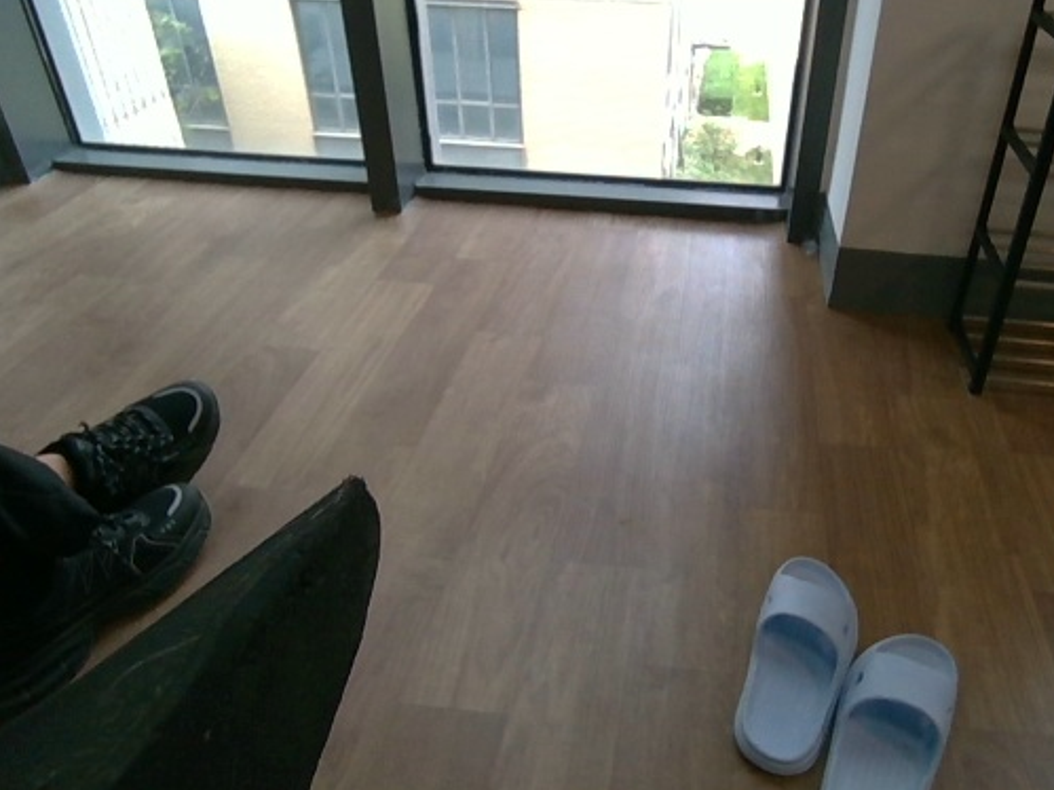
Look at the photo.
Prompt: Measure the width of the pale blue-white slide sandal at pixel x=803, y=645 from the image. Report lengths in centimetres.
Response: 7 centimetres

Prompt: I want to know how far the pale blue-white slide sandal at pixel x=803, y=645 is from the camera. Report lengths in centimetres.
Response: 71 centimetres

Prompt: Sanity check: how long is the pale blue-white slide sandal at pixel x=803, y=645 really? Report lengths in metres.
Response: 0.18 metres

